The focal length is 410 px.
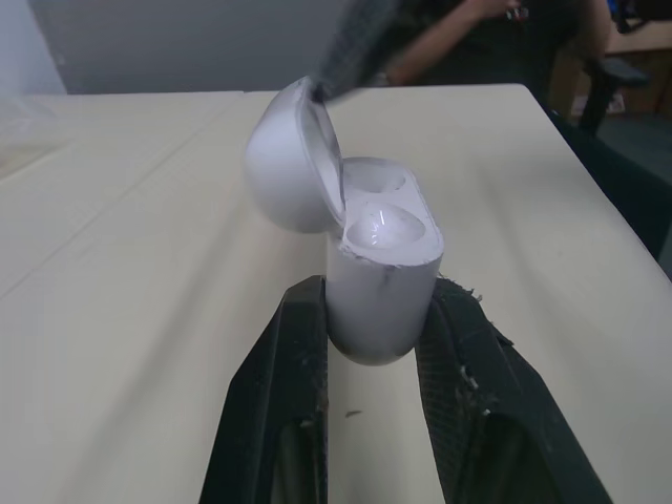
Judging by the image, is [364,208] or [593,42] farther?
[593,42]

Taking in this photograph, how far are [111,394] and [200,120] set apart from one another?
1.291 feet

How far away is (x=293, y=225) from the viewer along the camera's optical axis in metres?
0.07

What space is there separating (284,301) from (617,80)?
3.686ft

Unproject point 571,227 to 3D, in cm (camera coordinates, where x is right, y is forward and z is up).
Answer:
(15.7, 27.5, 1.6)

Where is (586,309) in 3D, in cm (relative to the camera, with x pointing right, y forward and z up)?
(13.0, 21.4, -3.0)

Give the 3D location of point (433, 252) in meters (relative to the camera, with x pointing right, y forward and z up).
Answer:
(0.016, 0.070, 0.000)

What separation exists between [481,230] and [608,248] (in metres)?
0.08

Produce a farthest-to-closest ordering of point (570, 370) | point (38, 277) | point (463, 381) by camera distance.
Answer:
point (38, 277), point (570, 370), point (463, 381)

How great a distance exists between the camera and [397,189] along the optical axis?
0.09m

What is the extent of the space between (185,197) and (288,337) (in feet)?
0.99

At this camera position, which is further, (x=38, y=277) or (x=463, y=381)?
(x=38, y=277)

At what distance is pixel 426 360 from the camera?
0.08 m

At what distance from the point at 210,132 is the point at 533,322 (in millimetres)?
390

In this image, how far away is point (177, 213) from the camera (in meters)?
0.32

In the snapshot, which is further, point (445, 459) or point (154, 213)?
point (154, 213)

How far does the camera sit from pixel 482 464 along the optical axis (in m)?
0.06

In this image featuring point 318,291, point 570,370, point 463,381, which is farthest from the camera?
point 570,370

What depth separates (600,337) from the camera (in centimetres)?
19.8

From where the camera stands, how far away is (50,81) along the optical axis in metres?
0.73

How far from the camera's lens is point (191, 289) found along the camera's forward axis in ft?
0.81

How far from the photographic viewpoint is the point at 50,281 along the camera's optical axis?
262mm

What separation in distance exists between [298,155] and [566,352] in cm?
18.1
